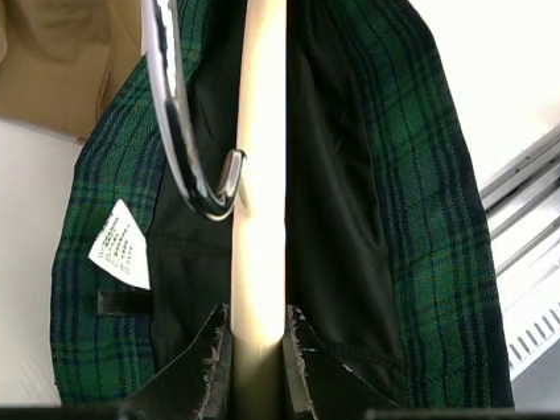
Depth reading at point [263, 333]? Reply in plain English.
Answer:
From the viewpoint of this photo, point [263, 333] is 11.6 cm away.
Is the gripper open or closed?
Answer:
It looks closed.
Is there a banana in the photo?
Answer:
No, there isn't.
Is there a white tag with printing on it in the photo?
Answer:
Yes, a white printed tag is attached to the plaid fabric.
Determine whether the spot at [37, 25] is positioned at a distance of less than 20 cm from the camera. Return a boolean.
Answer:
false
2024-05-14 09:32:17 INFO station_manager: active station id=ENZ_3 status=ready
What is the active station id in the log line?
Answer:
The active station id is ENZ_3.
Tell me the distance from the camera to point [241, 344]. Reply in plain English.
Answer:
The distance between the lens and point [241, 344] is 11.5 cm.
